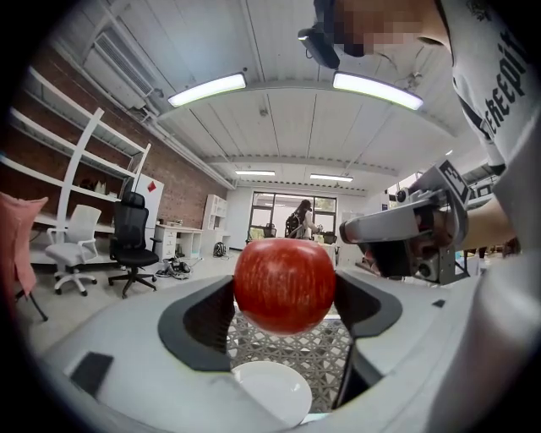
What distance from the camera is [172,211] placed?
2170 mm

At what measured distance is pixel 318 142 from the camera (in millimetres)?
2180

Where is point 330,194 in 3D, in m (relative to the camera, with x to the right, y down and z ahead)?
(1.861, -0.826, 4.486)

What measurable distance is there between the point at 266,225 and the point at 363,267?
334.9 centimetres

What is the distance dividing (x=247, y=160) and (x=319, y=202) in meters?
2.912

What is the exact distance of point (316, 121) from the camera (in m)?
1.671

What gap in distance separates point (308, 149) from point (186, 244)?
10.600 feet

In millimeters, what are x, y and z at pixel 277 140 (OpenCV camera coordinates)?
(-50, -1468, 2233)

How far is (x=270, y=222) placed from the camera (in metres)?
4.317

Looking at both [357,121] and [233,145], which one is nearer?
[357,121]

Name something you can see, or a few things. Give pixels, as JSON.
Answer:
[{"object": "white plate", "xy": [273, 391]}]

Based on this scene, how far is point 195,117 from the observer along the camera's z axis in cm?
154.7

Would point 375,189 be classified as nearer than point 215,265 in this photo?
No

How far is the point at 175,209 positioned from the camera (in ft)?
7.336

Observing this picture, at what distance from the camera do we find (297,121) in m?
1.716

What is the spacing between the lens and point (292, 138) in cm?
213.8

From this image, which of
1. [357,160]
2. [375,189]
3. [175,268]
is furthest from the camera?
[375,189]

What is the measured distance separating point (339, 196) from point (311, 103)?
3618 mm
